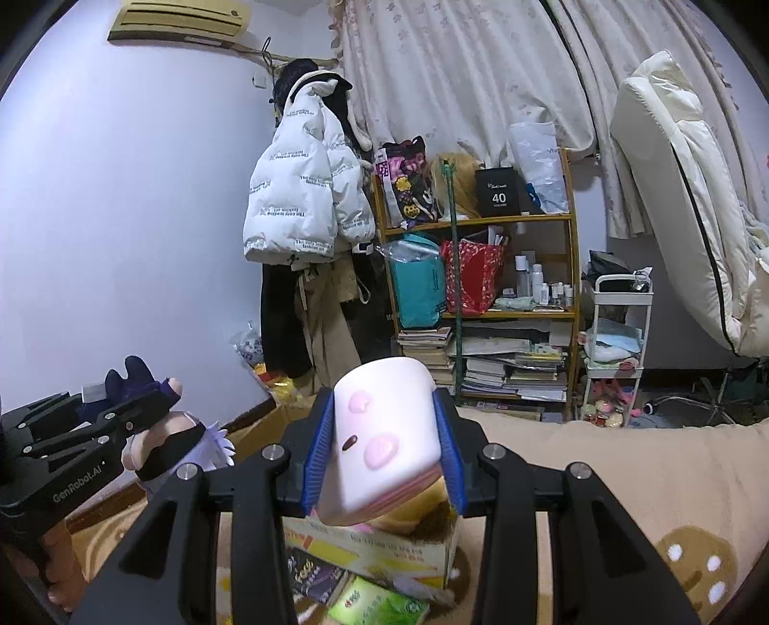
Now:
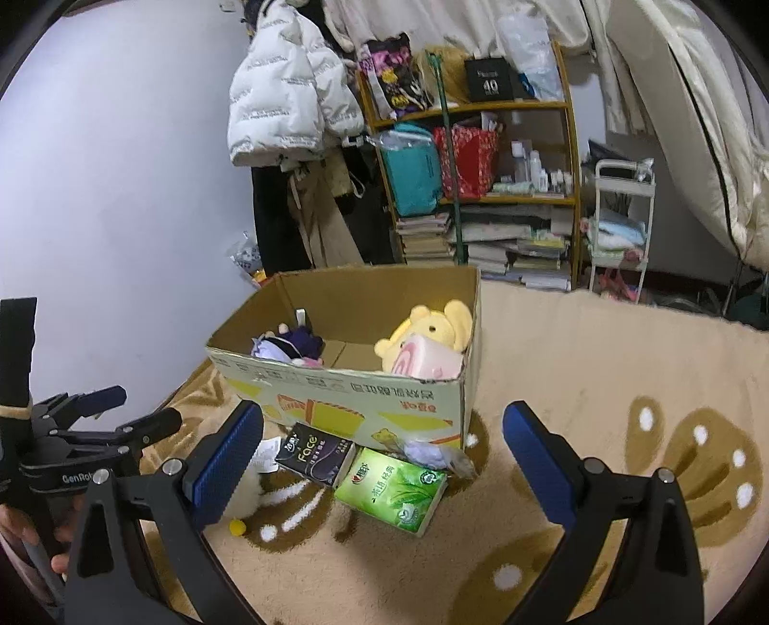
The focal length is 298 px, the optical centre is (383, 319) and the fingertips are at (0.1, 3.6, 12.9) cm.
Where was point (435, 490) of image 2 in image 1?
[418, 616]
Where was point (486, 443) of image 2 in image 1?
[467, 575]
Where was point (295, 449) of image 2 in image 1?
[292, 569]
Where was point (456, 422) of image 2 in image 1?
[441, 569]
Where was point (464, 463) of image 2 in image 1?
[445, 595]
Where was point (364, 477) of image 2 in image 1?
[355, 602]
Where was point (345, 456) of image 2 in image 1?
[339, 581]
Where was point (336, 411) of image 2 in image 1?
[332, 548]
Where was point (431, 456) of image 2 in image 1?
[415, 590]
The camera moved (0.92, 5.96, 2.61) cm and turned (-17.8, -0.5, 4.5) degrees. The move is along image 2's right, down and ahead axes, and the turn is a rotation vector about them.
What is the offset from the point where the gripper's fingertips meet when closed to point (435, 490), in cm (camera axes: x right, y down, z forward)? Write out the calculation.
Same point in image 1: (418, 616)
Lens distortion: too large to triangulate
Depth by eye ≈ 19.3 cm
Right of the camera ≈ 3.9 cm
Down from the camera ≈ 12.7 cm
Offset = (right, down, depth) - fingertips = (3.9, 12.7, 19.3) - (0.1, 3.6, 12.9) = (3.8, 9.1, 6.4) cm
Between the fingers? no
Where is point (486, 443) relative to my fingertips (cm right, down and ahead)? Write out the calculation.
Same point in image 1: (467, 575)
Lens distortion: too large to triangulate
Depth by eye ≈ 23.9 cm
Right of the camera ≈ 9.2 cm
Down from the camera ≈ 11.1 cm
Offset = (right, down, depth) - fingertips = (9.2, 11.1, 23.9) - (0.1, 3.6, 12.9) = (9.1, 7.5, 11.0) cm
Between the fingers? no
